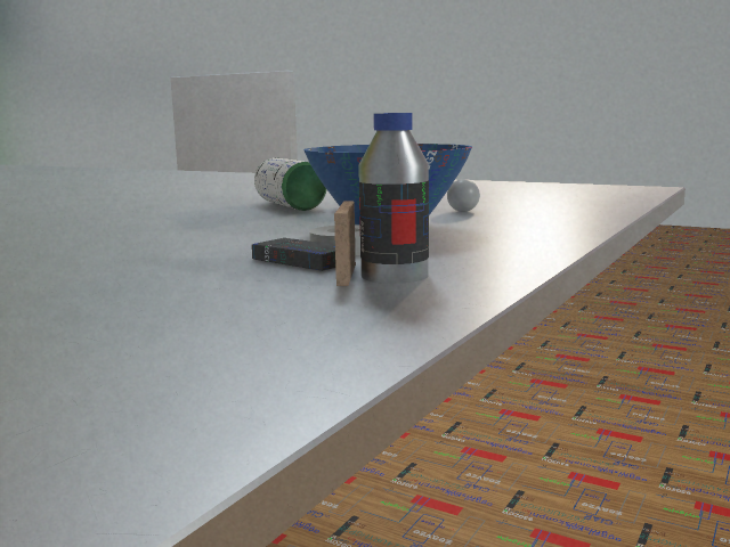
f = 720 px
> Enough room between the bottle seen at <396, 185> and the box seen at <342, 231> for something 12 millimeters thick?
No
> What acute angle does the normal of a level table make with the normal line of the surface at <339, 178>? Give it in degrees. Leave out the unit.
59
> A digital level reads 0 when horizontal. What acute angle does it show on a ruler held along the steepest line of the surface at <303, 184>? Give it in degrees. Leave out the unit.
90
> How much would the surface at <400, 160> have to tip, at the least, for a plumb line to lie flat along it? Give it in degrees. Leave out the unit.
29
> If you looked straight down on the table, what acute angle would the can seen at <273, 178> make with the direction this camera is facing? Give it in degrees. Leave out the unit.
27
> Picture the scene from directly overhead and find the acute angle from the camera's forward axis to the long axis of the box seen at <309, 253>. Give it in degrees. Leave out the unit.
50
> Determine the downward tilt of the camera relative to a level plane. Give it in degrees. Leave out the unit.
13
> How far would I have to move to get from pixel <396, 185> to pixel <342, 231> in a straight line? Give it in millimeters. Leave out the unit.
53
